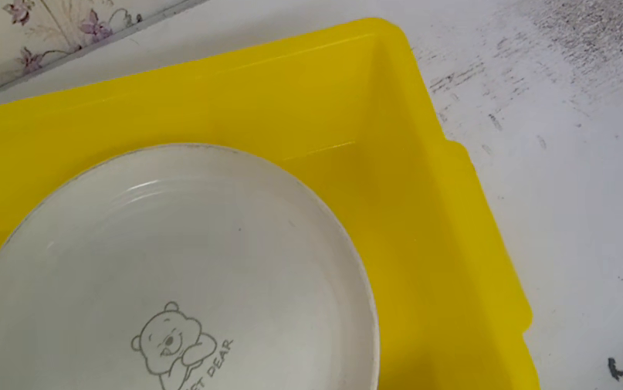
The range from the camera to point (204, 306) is 27.0cm.
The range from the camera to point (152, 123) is 29.0cm.
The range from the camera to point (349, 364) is 24.6cm.
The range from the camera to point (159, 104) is 28.1cm.
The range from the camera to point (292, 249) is 27.3cm.
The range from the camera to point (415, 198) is 27.6cm.
